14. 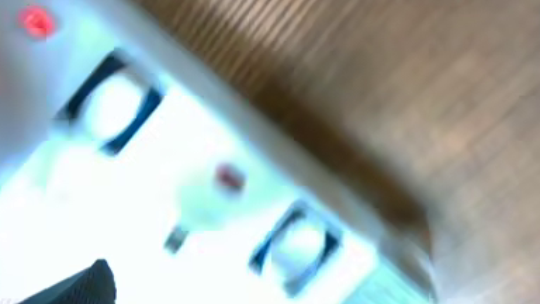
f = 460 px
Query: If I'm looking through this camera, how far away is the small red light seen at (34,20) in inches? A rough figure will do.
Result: approx. 4 inches
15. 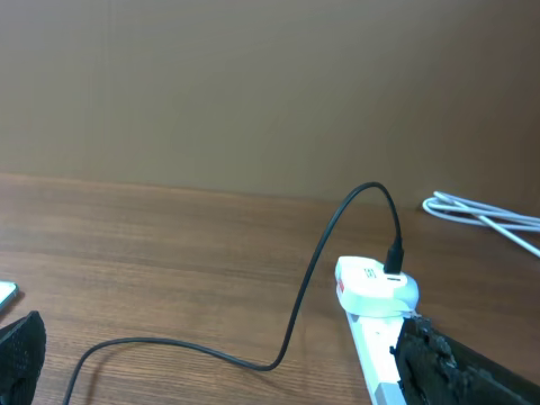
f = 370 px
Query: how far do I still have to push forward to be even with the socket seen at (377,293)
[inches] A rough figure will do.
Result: approx. 8 inches
